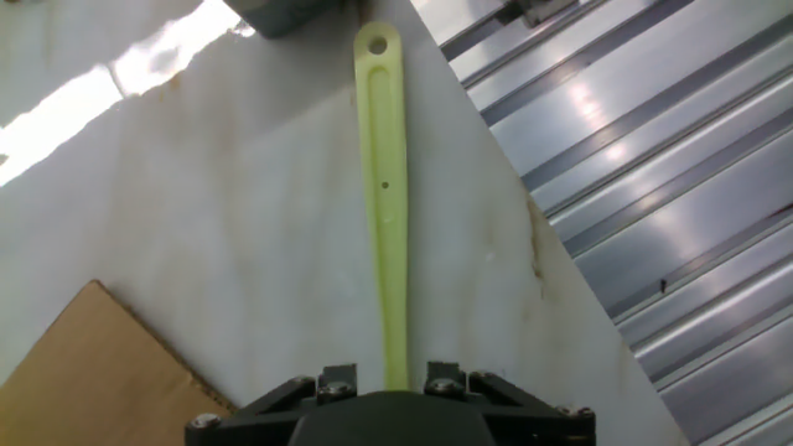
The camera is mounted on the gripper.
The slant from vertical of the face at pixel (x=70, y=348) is 90°.
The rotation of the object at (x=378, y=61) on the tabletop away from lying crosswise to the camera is 86°.
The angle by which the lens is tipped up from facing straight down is 5°.
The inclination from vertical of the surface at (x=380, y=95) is 88°.
